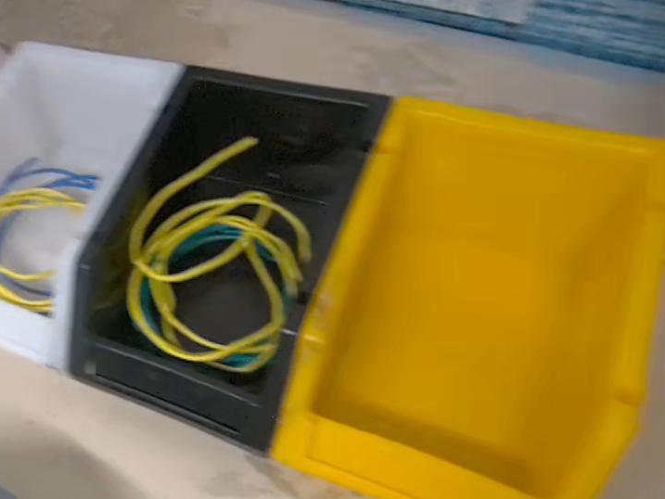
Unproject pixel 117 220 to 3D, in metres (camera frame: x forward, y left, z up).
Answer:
(0.325, 0.111, 0.017)

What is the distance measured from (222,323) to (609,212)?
192 millimetres

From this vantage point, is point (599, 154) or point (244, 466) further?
point (599, 154)

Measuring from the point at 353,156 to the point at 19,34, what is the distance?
1.193 ft

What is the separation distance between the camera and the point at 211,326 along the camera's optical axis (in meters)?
0.367

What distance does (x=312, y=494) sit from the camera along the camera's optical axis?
0.329 m

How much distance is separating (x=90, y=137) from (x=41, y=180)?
4.5 centimetres

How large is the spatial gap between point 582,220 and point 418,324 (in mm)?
87

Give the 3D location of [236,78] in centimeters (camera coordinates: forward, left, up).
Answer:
(38.0, 5.6, 9.1)

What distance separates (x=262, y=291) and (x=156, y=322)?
65 mm

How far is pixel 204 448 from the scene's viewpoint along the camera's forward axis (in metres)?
0.337

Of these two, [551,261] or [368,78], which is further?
[368,78]

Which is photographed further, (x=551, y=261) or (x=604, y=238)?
(x=551, y=261)

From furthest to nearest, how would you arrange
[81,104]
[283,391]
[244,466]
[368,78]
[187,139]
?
1. [368,78]
2. [81,104]
3. [187,139]
4. [244,466]
5. [283,391]

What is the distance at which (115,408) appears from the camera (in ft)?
1.134

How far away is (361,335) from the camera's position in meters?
0.380

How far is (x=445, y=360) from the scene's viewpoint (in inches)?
14.76

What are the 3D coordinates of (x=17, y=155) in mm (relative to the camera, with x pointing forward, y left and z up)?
(401, 209, 65)

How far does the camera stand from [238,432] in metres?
0.309

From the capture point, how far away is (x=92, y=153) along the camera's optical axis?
1.433 feet

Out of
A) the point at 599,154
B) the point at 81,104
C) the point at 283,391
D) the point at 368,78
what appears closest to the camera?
the point at 283,391

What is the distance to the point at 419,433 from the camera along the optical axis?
35.0 centimetres

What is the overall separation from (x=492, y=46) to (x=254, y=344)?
27.9 centimetres
